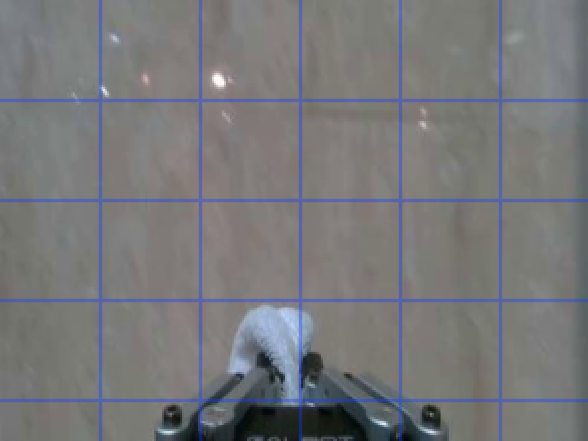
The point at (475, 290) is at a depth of 280 mm.
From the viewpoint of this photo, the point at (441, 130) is 283 mm away.
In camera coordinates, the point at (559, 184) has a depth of 289 mm.
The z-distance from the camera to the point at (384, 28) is 283 mm.
